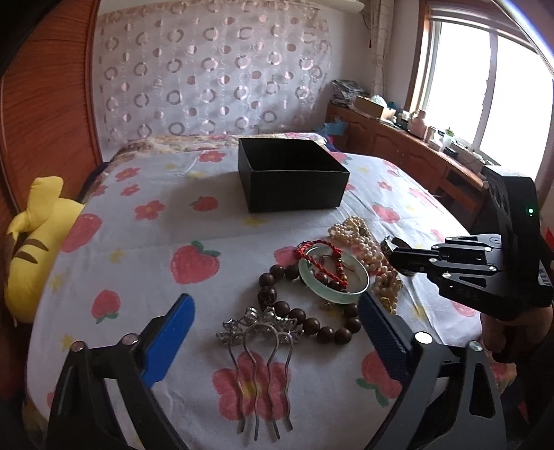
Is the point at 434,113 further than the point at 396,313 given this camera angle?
Yes

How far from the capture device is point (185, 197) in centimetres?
27.3

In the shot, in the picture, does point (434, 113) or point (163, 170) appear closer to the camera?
point (163, 170)

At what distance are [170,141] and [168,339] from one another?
4.512 feet

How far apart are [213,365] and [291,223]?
0.585 feet

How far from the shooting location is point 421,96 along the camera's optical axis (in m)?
1.356

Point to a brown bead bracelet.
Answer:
[277, 305]

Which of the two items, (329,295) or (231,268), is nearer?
(329,295)

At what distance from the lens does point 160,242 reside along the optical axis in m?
0.207

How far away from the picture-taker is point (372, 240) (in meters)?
0.250

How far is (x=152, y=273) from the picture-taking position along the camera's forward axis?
0.580 feet

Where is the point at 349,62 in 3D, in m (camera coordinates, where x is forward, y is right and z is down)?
(1.664, 0.807, -1.912)

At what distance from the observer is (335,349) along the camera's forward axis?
14.6 centimetres

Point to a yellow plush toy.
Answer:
(35, 235)

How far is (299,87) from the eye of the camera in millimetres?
1771

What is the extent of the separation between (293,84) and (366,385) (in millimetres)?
2292

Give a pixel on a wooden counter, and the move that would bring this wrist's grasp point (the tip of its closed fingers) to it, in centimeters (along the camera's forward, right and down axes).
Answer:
(416, 152), offset (105.7, 98.4, -61.9)

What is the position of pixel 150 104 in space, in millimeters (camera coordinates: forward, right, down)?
(1445, -1173, -1216)

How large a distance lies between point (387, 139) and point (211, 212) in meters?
1.674

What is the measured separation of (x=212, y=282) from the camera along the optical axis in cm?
18.1

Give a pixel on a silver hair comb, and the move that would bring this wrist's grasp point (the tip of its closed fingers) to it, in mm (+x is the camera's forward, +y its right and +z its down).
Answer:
(258,331), offset (17, -13, 37)
